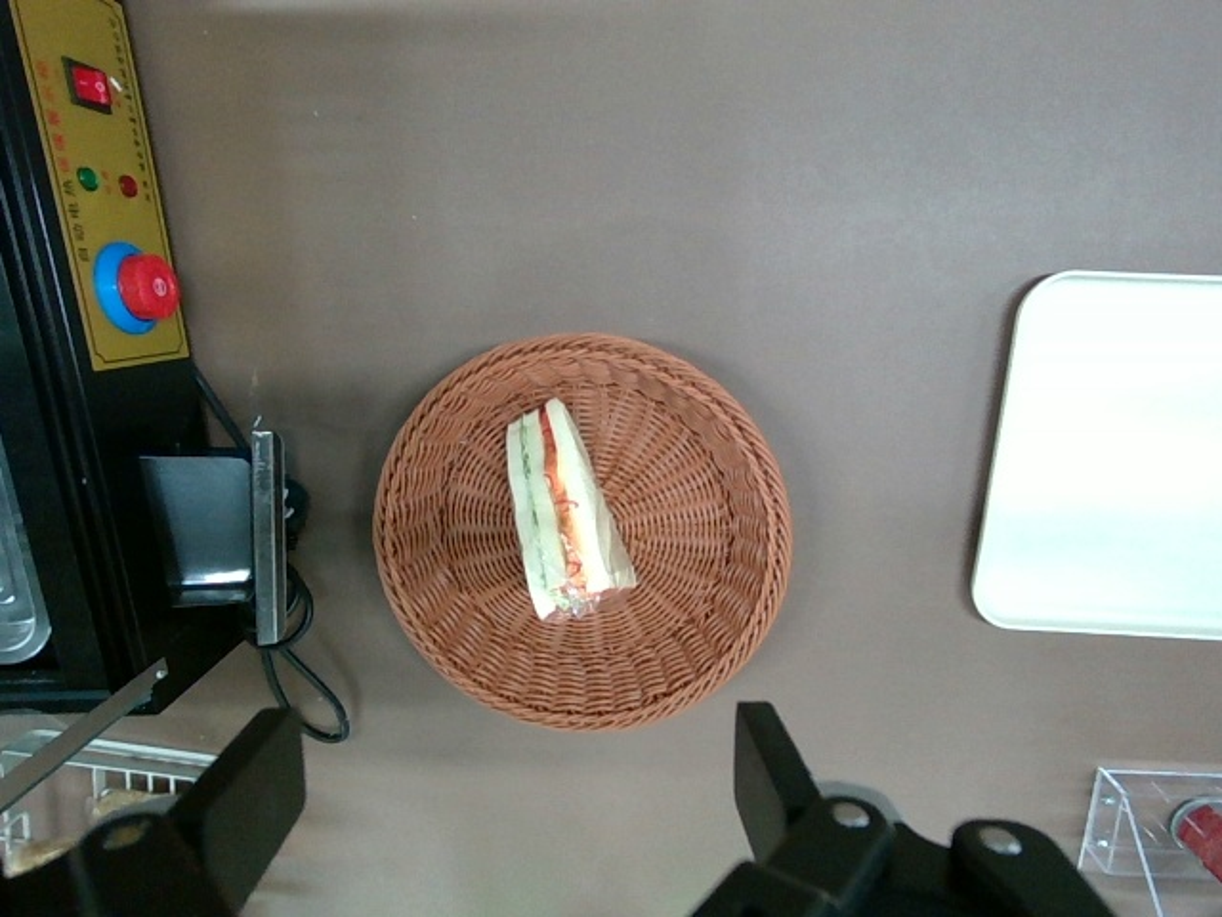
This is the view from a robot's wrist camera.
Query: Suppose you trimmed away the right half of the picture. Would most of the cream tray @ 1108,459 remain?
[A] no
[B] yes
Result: A
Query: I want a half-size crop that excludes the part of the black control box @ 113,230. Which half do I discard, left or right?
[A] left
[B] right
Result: A
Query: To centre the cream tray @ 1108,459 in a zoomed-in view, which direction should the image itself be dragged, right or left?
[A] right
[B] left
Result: B
